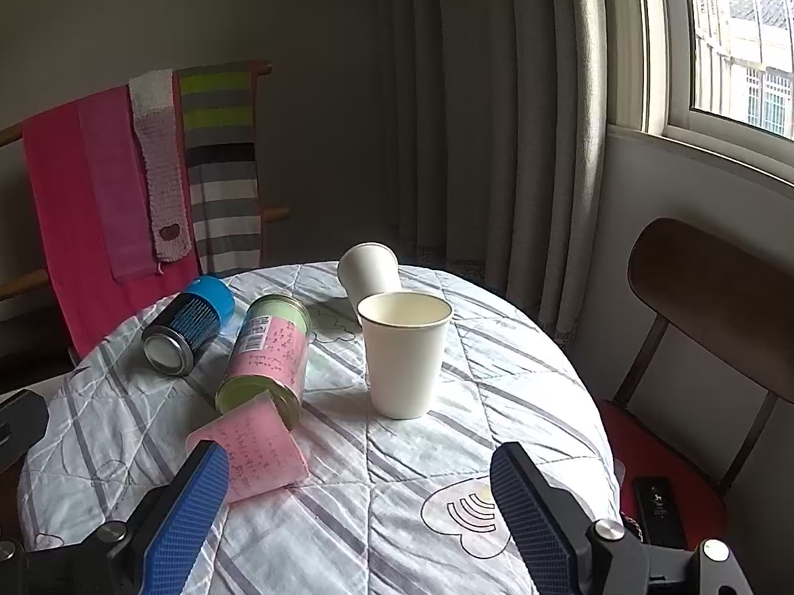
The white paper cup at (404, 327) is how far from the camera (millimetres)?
287 millimetres.
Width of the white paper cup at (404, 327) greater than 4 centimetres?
Yes.
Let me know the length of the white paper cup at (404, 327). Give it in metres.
0.104 metres.
